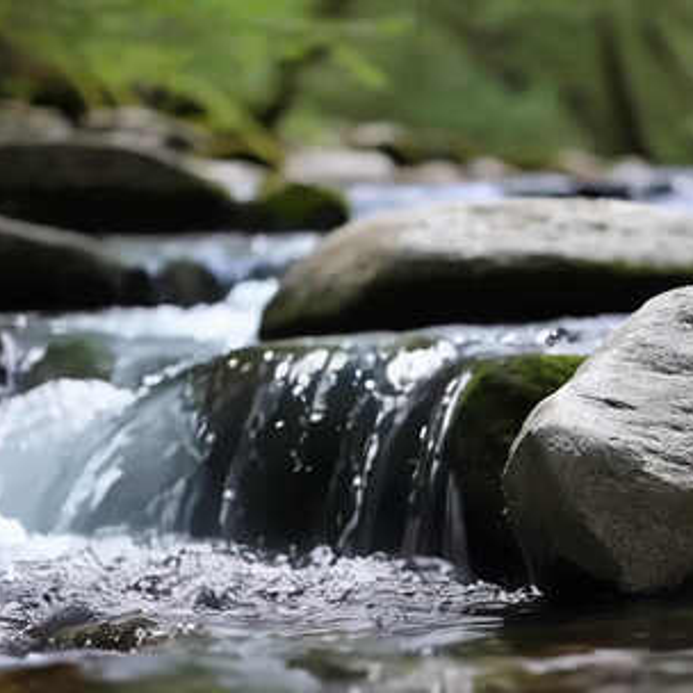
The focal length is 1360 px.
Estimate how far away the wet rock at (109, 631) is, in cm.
321.8
